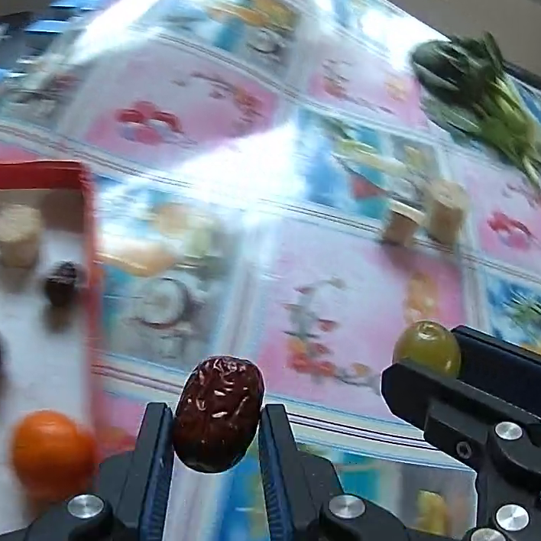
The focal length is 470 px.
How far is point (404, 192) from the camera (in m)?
0.33
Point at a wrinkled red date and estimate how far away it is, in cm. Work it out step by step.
Pixel: (218, 425)
Edges: (199, 472), (237, 358)
Apparent span = sqrt((237 - 199)^2 + (472 - 358)^2) = 120 px
Physical span: about 3.1 cm
Distance = focal length * physical span / apparent span = 470 * 3.1 / 120 = 12.1 cm
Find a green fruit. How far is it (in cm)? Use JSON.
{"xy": [427, 348], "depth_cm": 13.5}
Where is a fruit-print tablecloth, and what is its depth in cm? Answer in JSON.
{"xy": [342, 276], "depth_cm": 27.5}
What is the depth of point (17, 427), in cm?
16.6
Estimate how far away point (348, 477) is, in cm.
20.3
